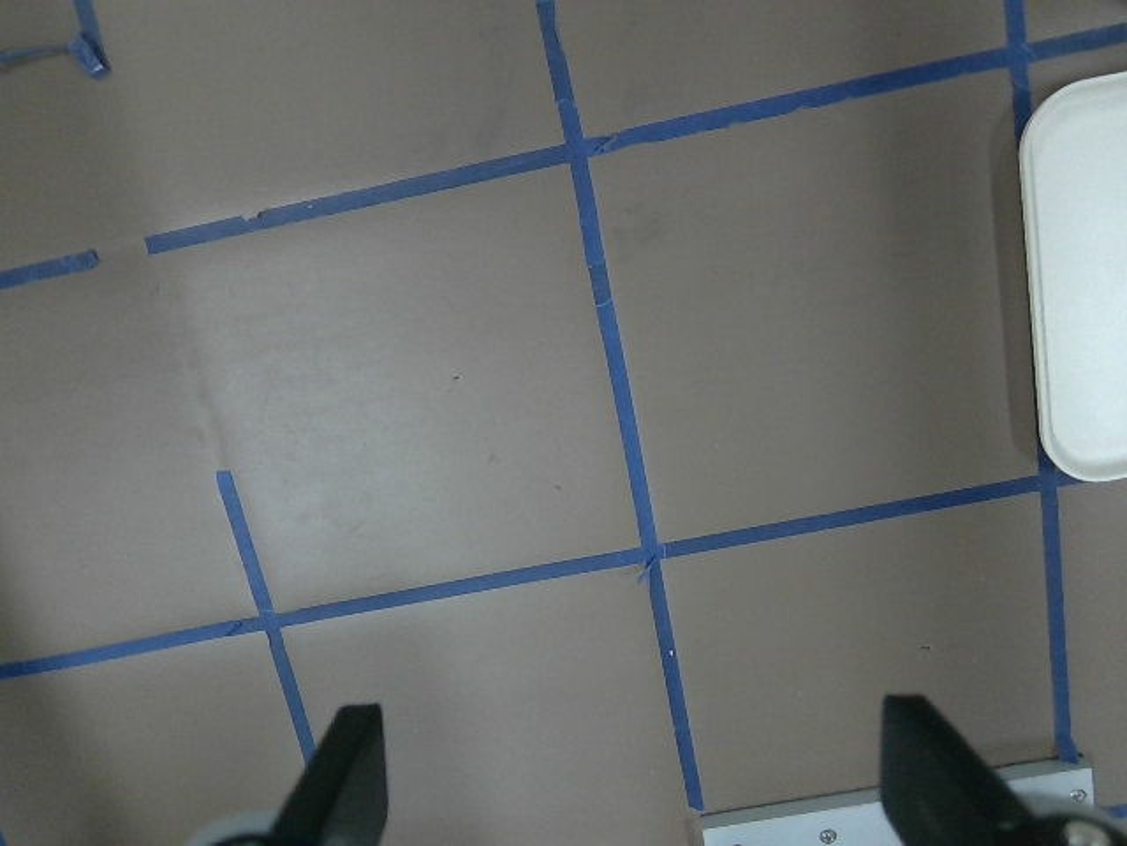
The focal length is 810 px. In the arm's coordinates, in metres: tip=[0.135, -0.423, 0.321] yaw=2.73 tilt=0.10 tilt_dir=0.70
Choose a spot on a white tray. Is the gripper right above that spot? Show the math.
White tray: pixel (1075, 145)
Where the gripper would land: (613, 422)
Error right in the image: about 0.250 m
Error up in the image: about 0.152 m
Image right, in the arm's axes = (cos(yaw), sin(yaw)) = (cos(2.73), sin(2.73)) = (-0.916, 0.400)
Image up, in the arm's axes = (-sin(yaw), cos(yaw)) = (-0.400, -0.916)
Move = error right * image right + error up * image up = 0.250 * (-0.916, 0.400) + 0.152 * (-0.400, -0.916) = (-0.290, -0.039) m
Goal = tip + move = (0.135, -0.423) + (-0.290, -0.039) = (-0.155, -0.462) m
Distance to move = sqrt((-0.290)^2 + (-0.039)^2) = 0.293 m
Lined up (within 0.02 m)? 0.293 >= 0.02, so no
